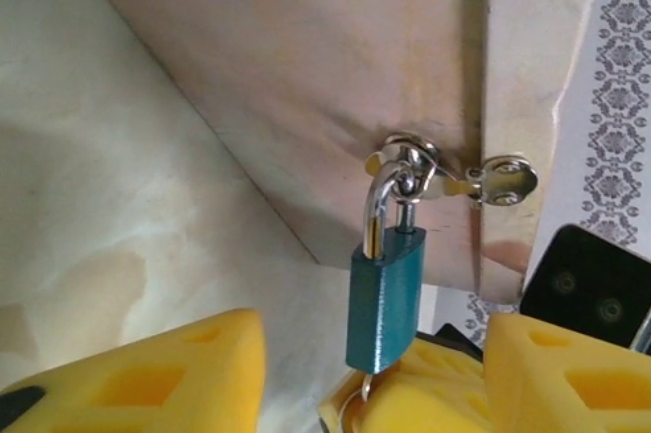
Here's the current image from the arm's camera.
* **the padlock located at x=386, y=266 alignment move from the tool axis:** right 2 mm / up 4 mm
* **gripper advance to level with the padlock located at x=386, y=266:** 16 mm
